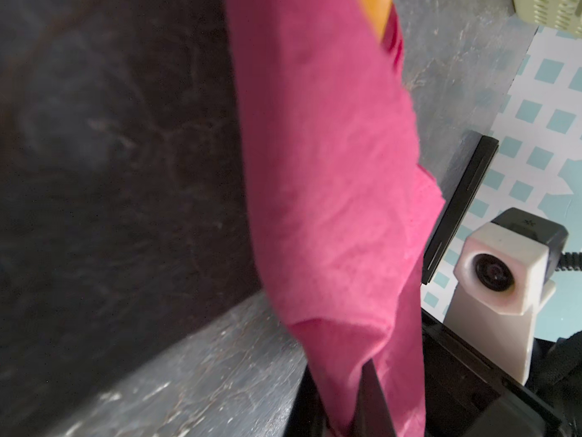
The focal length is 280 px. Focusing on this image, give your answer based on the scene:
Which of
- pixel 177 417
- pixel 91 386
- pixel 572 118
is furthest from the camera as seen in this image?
pixel 572 118

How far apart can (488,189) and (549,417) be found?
1.531ft

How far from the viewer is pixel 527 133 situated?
0.422 m

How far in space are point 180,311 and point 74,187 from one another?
0.136 ft

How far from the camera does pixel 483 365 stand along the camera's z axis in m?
0.144

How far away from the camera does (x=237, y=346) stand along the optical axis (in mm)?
112

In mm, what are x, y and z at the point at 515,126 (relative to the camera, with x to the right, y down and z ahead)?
(396, -153, 433)

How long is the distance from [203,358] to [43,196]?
6.9cm

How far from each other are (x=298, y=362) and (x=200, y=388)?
8.5 centimetres

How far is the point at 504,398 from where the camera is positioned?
12.4 centimetres

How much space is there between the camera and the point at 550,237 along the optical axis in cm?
10.8

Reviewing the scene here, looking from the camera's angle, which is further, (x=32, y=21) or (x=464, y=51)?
(x=464, y=51)

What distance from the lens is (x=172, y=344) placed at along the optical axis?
0.280 ft

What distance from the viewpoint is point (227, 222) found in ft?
0.258

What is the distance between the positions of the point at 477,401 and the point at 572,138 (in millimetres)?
483

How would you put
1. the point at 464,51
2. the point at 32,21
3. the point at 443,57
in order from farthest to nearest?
1. the point at 464,51
2. the point at 443,57
3. the point at 32,21

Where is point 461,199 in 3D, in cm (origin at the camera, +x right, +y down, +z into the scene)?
(27.2, -2.8, 40.7)

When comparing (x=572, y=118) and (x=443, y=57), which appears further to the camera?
(x=572, y=118)

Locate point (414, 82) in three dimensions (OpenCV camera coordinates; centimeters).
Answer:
(5.9, -6.0, 12.4)

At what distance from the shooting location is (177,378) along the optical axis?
0.094 metres

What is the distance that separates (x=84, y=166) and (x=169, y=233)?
0.069ft

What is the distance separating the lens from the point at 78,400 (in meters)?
0.071

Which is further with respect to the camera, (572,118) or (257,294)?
(572,118)
